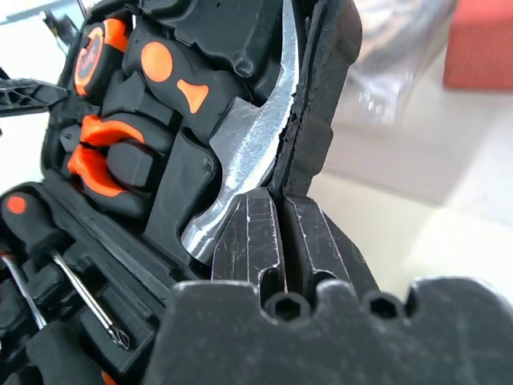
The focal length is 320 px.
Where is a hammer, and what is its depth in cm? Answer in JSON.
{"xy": [240, 151], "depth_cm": 11.2}
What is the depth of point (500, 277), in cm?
13.6
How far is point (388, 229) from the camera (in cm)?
16.7
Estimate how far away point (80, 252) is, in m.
0.17
